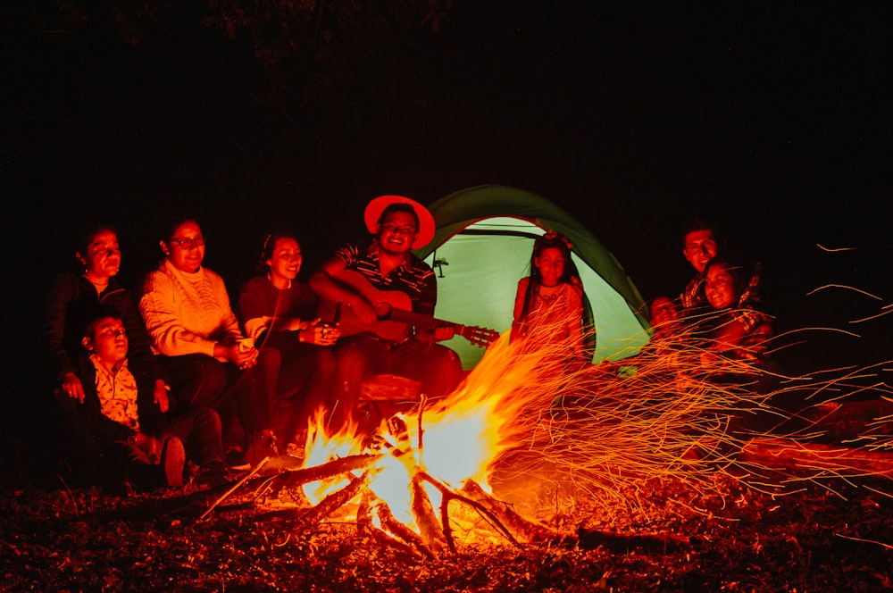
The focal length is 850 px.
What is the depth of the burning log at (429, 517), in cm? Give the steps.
Opposite edges: (414, 476), (437, 550)
Real span ≈ 36.6 cm
Apparent span = √((437 - 414)² + (550 - 476)²) = 77 px
Distance = focal length · real span / apparent span = 850 · 36.6 / 77 = 404.0 cm
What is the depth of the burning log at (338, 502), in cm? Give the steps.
Opposite edges: (304, 523), (367, 476)
Real span ≈ 38.5 cm
Apparent span = √((367 - 304)² + (523 - 476)²) = 79 px
Distance = focal length · real span / apparent span = 850 · 38.5 / 79 = 414.2 cm
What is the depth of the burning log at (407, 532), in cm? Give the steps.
Opposite edges: (377, 505), (434, 559)
Real span ≈ 36.8 cm
Apparent span = √((434 - 377)² + (559 - 505)²) = 79 px
Distance = focal length · real span / apparent span = 850 · 36.8 / 79 = 395.9 cm
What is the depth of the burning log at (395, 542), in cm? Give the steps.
Opposite edges: (367, 530), (434, 558)
Real span ≈ 33.6 cm
Apparent span = √((434 - 367)² + (558 - 530)²) = 73 px
Distance = focal length · real span / apparent span = 850 · 33.6 / 73 = 391.2 cm
